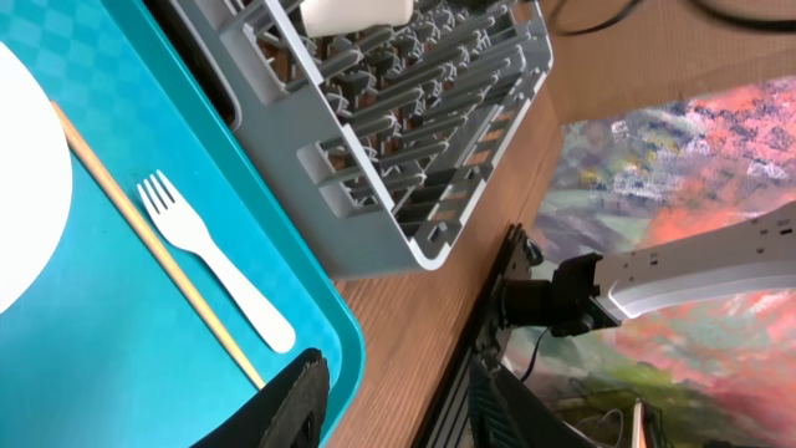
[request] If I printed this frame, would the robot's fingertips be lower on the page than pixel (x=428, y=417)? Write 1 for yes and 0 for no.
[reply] 0
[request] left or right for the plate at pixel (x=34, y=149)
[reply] left
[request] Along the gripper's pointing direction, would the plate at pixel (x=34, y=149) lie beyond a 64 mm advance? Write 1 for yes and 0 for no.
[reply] 1
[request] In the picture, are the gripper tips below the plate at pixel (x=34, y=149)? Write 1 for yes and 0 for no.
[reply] 1
